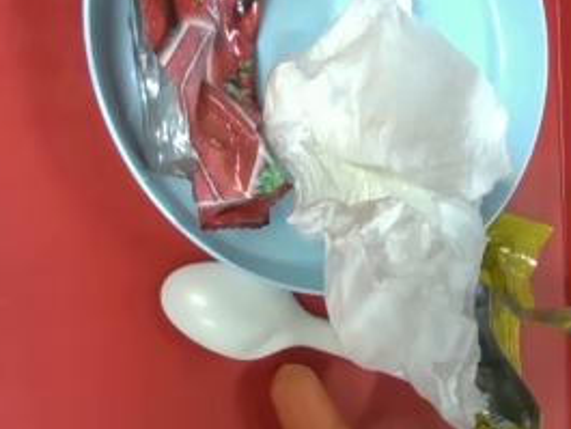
Input: If I poke the white tissue on its right side, will it slide toward the centre of the photo?
1: no
2: yes
Output: 2: yes
Input: If someone blew on the white tissue from the side facing away from the middle of the photo, which way would it drift in the image, right or left?
1: right
2: left
Output: 2: left
